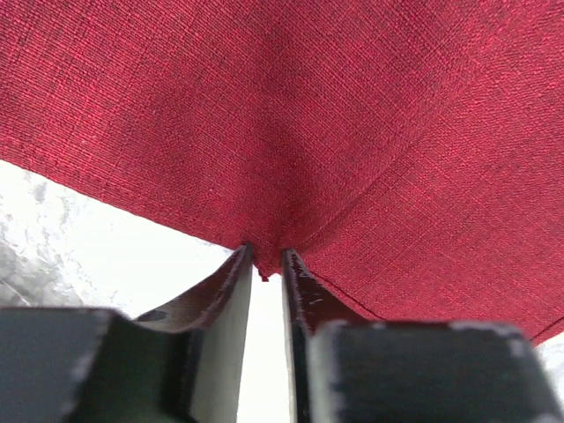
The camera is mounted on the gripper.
<question>Which has more distance from the camera: the spot at (195, 263) or the spot at (244, 366)?</question>
<answer>The spot at (244, 366) is the more distant one.</answer>
<question>Identify the one closer to the camera: the spot at (106, 261) or the spot at (193, 110).</question>
<answer>That would be the spot at (193, 110).</answer>
<question>Is the spot at (504, 285) nearer to the camera than the spot at (326, 18), or the other way round?</question>
<answer>That's the spot at (326, 18).</answer>
<question>What depth would a depth sensor at the camera report for the spot at (319, 136) (m)?</question>
<answer>About 0.129 m.</answer>
<question>If you measured straight from the spot at (193, 110) to the spot at (195, 263) with a ruler, what would you get (m)?</question>
<answer>Around 0.068 m.</answer>
<question>Report the point-to-point distance between the spot at (106, 261) and the spot at (319, 136). (Unit: m)</question>
<answer>That's roughly 0.110 m.</answer>
